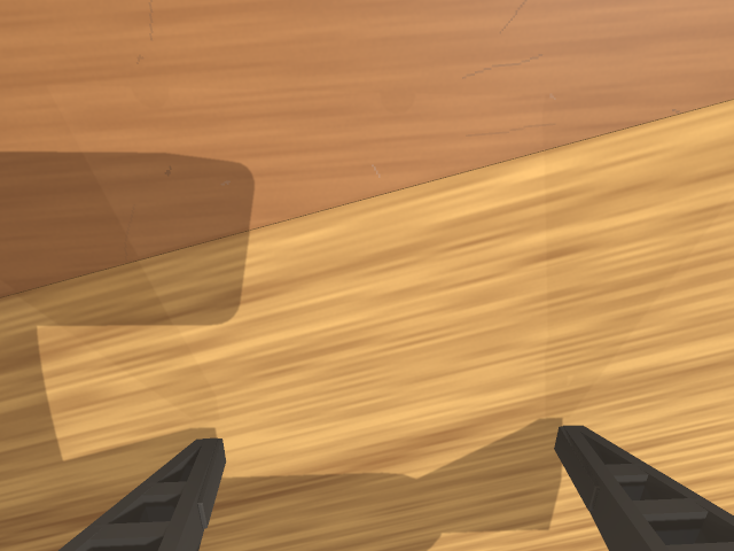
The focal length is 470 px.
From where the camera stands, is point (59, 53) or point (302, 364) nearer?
point (59, 53)

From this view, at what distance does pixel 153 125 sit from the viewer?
0.257ft

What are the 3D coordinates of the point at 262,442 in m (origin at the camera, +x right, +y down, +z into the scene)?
(-0.024, 0.038, 0.107)

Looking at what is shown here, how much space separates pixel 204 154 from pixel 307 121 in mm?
19

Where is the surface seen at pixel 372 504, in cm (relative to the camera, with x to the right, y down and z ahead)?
(0.1, 5.7, 11.7)

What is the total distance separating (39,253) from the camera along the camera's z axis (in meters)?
0.087

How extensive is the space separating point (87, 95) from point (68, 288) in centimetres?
3.6

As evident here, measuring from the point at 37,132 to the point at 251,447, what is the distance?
2.96 inches

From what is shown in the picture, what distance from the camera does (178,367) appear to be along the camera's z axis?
98mm

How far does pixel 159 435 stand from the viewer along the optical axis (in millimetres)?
105

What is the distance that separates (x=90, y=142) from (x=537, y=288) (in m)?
0.085

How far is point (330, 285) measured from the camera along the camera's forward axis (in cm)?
9.1

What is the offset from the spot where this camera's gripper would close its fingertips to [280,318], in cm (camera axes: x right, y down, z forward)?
(-2.3, -2.8, -0.8)

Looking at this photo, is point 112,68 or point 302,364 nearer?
point 112,68

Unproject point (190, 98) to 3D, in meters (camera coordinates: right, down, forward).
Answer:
(-0.029, -0.029, 0.077)

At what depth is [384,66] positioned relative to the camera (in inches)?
2.99

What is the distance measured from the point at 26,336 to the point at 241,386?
43 millimetres

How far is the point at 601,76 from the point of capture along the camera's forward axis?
0.078 meters

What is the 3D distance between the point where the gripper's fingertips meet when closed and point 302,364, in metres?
0.026

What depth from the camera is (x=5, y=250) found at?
0.284 feet

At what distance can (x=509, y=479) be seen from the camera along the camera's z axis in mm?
115

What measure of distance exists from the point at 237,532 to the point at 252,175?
0.300 feet
